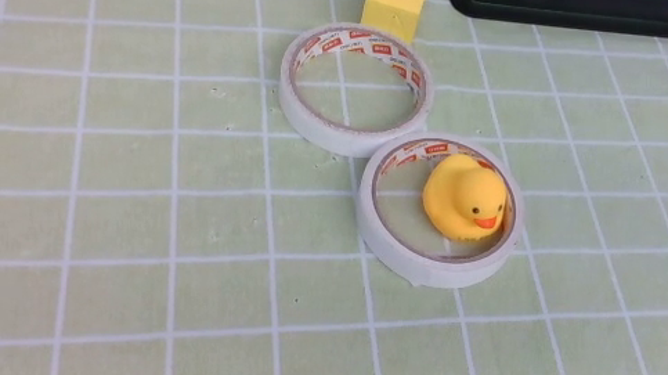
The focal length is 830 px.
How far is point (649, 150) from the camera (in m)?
0.552
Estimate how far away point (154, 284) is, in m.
0.409
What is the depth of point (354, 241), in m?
0.452
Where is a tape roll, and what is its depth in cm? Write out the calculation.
Pixel: (408, 260)
Opposite edges: (357, 211), (523, 211)
Size in the image = 523 - 357 = 166 px
True size ≈ 9.5 cm
Distance = focal length * true size / size in the image = 830 * 9.5 / 166 = 47.5 cm
